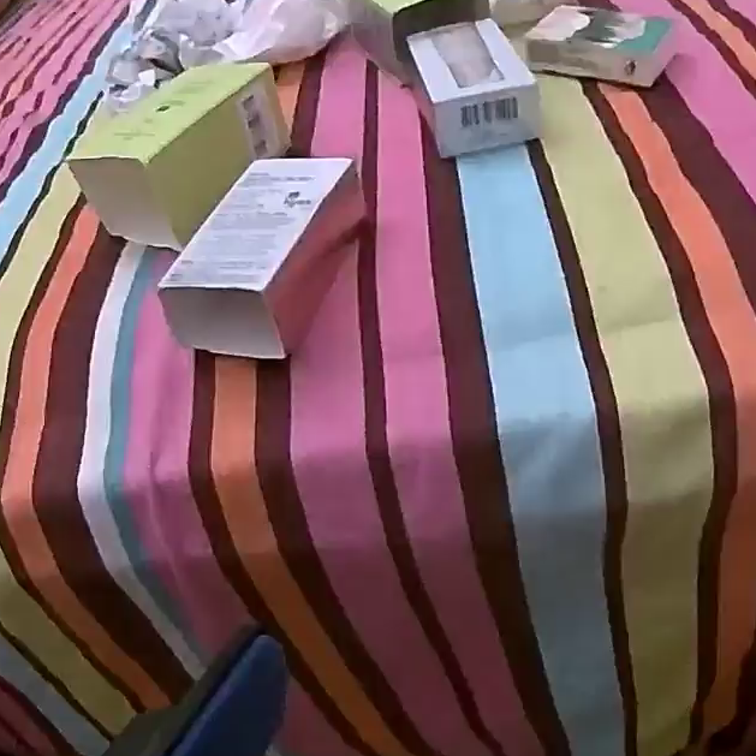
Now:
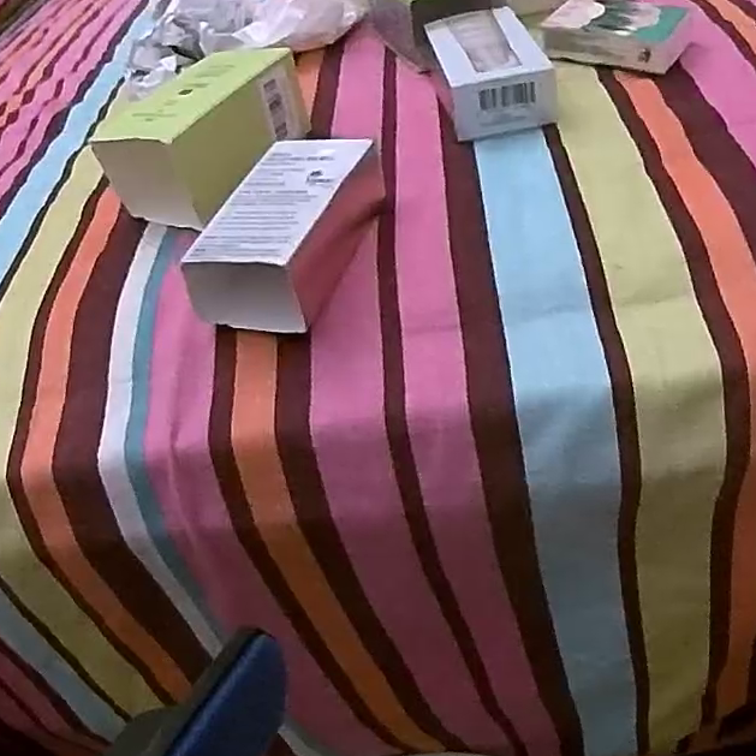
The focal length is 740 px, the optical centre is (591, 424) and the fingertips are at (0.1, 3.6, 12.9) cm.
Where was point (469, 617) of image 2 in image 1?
[455, 642]
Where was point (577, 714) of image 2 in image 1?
[565, 735]
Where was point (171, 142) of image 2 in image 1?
[148, 161]
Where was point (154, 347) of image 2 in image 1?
[134, 372]
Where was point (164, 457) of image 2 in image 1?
[144, 486]
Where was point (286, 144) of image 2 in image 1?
[265, 163]
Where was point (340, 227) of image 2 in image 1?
[320, 250]
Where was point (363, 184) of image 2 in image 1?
[343, 205]
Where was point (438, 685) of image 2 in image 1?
[424, 708]
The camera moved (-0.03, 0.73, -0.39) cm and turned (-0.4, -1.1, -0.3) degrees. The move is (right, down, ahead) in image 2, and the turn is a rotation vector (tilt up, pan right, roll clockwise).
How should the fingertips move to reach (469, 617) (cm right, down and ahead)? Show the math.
In image 1: (455, 642)
Lens distortion: too large to triangulate
Depth ~ 28.3 cm
Right of the camera ~ -4.8 cm
Down from the camera ~ 7.6 cm
Offset = (right, down, depth) - fingertips = (-4.8, 7.6, 28.3) - (0.1, 3.6, 12.9) = (-4.9, 4.0, 15.4) cm
Between the fingers? no
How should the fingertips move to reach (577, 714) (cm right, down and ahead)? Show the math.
In image 1: (565, 735)
Lens distortion: too large to triangulate
Depth ~ 35.2 cm
Right of the camera ~ -0.7 cm
Down from the camera ~ 14.6 cm
Offset = (right, down, depth) - fingertips = (-0.7, 14.6, 35.2) - (0.1, 3.6, 12.9) = (-0.8, 11.0, 22.3) cm
Between the fingers? no
